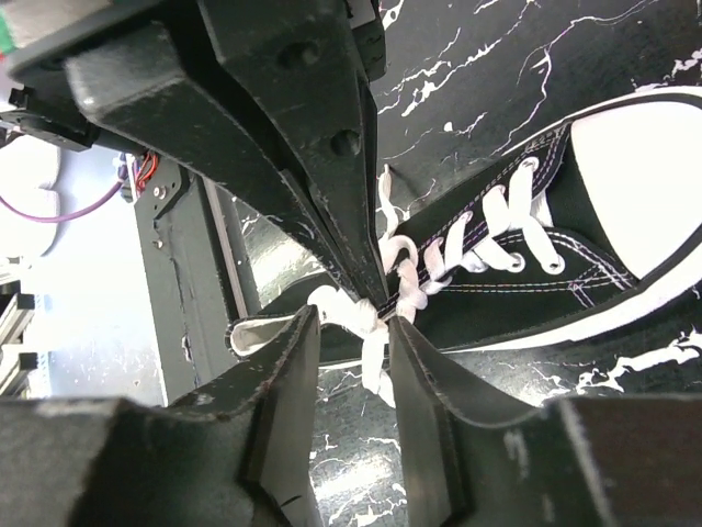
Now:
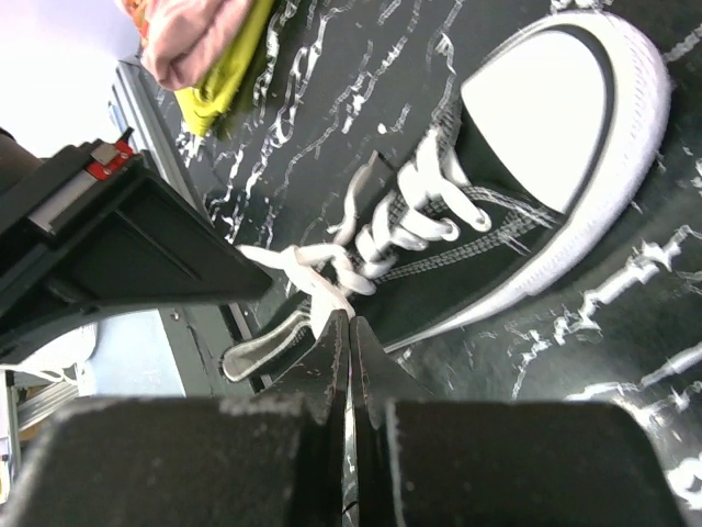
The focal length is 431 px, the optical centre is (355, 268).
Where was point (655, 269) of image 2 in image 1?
[695, 354]
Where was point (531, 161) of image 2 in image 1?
[626, 227]
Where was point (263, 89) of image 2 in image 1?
hidden
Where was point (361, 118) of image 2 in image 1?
[427, 107]
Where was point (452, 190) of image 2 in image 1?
[535, 228]
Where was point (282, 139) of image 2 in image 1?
hidden
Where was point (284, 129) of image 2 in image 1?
hidden
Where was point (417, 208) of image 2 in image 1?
[494, 236]
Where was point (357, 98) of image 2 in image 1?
[428, 84]
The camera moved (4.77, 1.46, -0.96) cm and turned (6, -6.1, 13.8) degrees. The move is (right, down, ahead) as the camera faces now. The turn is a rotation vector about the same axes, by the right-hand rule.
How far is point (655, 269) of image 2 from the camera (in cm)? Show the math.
In image 1: (695, 354)
Lens distortion: small
Without the rotation = (695, 354) rotated by (-6, 6.1, -13.8) degrees = (802, 312)
Shift in x = 802 - 655 = 147 px
Pixels from centre = 802 - 355 = 447 px
Depth = (focal length * move right - pixels from centre * move ahead) / shift = (431 * 4.77 - 447 * (-0.96)) / 147 = (2055.87 - (-429.12)) / 147 = 2484.99 / 147 = 16.9 cm
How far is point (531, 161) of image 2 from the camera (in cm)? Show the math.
In image 1: (626, 227)
Lens distortion: small
Without the rotation = (626, 227) rotated by (-6, 6.1, -13.8) degrees = (677, 197)
Shift in x = 677 - 531 = 146 px
Pixels from centre = 677 - 355 = 322 px
Depth = (focal length * move right - pixels from centre * move ahead) / shift = (431 * 4.77 - 322 * (-0.96)) / 146 = (2055.87 - (-309.12)) / 146 = 2364.99 / 146 = 16.2 cm
